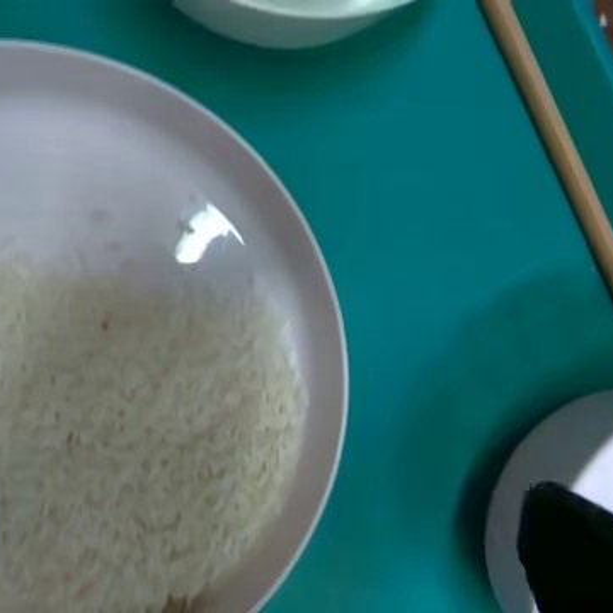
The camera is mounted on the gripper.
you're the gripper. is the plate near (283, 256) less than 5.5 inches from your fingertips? yes
